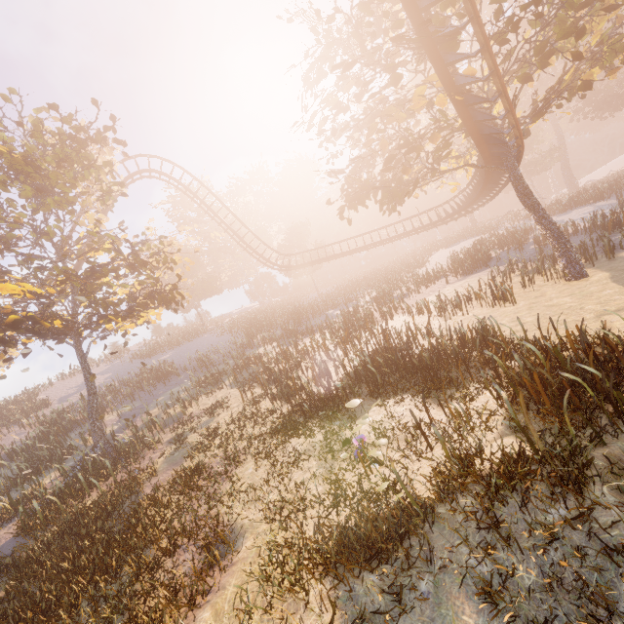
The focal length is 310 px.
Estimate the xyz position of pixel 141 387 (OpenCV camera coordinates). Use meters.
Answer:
(-13.82, 6.14, 25.34)

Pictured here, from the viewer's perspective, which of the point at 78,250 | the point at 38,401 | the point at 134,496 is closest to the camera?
the point at 134,496

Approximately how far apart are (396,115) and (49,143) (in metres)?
14.9

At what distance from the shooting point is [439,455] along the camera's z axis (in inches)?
270

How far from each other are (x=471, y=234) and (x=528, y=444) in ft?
139

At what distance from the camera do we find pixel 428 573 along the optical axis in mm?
4602

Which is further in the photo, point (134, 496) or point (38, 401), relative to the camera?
point (38, 401)

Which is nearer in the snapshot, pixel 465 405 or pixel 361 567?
pixel 361 567

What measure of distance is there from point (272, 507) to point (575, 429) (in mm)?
6756

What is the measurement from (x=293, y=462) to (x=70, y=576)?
19.2 ft

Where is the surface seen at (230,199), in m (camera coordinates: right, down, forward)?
(-13.96, -19.31, 53.50)

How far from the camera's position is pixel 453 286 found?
69.5ft

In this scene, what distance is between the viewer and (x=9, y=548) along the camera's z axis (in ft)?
34.9

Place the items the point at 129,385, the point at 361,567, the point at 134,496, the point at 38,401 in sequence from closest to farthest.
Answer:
the point at 361,567
the point at 134,496
the point at 129,385
the point at 38,401

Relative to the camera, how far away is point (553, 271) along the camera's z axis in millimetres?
16297

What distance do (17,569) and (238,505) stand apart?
7068 millimetres

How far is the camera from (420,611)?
435cm

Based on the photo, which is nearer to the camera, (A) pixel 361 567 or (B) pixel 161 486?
(A) pixel 361 567

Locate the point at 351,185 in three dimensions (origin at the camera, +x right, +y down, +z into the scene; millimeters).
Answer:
(2298, -7348, 18156)

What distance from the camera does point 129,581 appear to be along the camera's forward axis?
23.0 feet

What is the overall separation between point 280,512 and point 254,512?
4.09ft

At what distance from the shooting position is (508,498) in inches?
189

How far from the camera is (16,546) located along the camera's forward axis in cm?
1011
